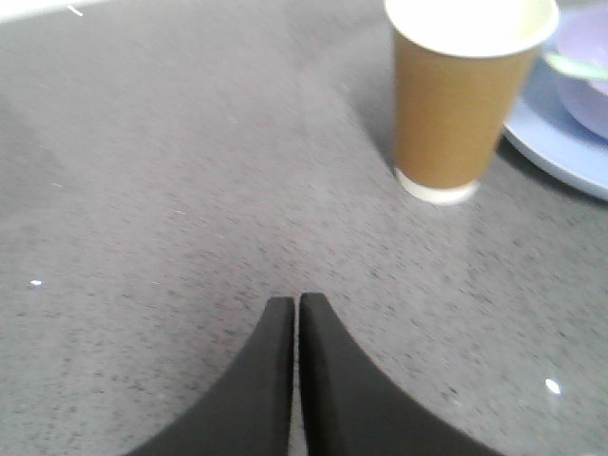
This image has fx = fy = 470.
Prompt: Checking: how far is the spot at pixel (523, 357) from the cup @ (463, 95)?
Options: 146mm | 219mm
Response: 146mm

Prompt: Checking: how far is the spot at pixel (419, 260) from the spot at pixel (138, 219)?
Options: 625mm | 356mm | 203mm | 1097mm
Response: 203mm

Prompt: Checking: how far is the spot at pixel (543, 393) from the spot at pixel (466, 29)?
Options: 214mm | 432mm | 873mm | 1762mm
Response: 214mm

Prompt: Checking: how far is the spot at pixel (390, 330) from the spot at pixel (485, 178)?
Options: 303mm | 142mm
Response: 142mm

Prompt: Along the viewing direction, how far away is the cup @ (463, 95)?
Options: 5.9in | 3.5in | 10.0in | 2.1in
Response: 10.0in

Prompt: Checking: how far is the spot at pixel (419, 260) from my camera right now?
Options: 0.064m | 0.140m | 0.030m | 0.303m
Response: 0.303m

